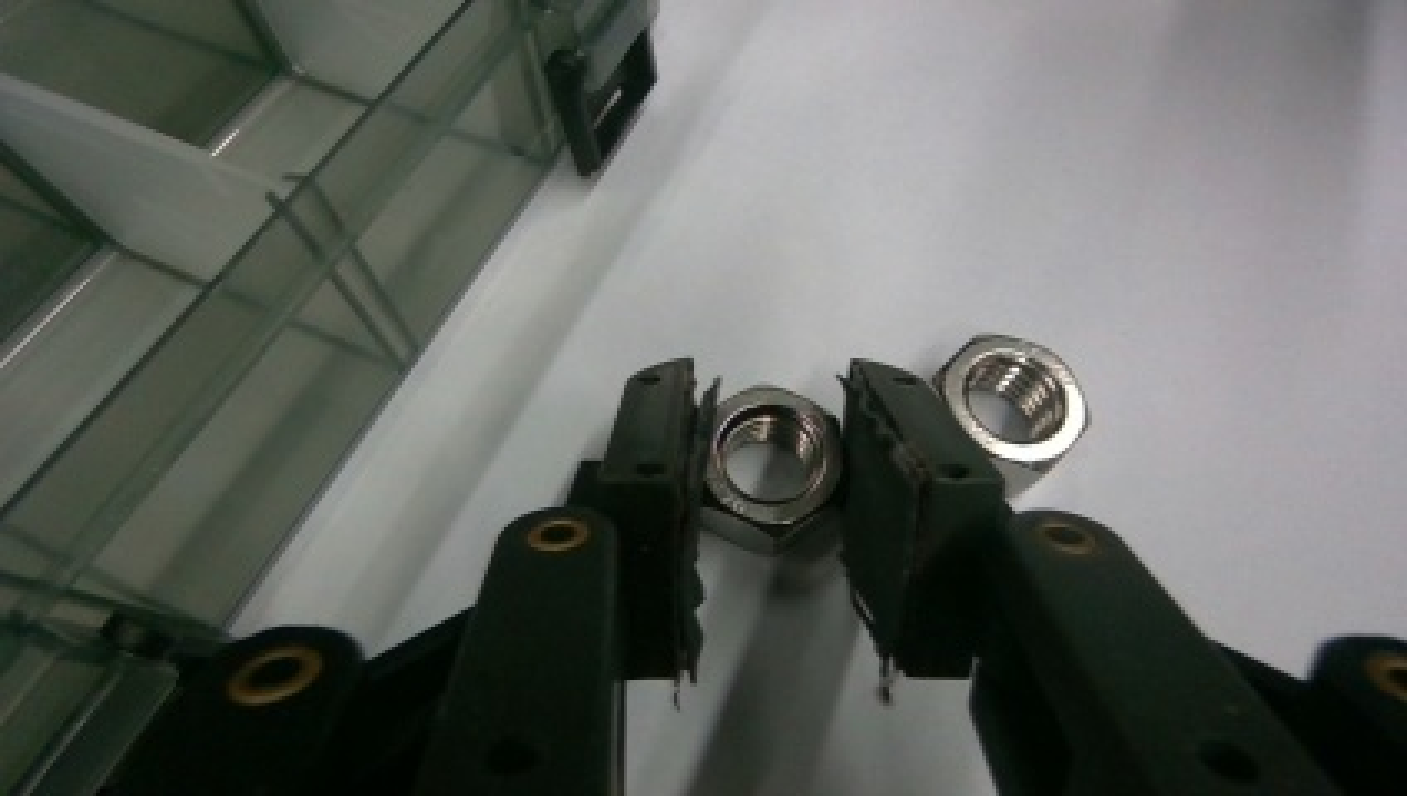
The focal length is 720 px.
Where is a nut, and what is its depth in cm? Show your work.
Position in the image: (1003, 369)
Opposite edges: (977, 340), (1057, 458)
Apparent size = √((1057 − 977)² + (458 − 340)²) = 143 px
True size ≈ 2.0 cm
Distance = focal length × true size / apparent size = 720 × 2.0 / 143 = 10.1 cm
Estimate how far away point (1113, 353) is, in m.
0.120
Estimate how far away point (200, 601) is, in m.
0.092
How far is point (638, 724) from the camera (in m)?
0.095
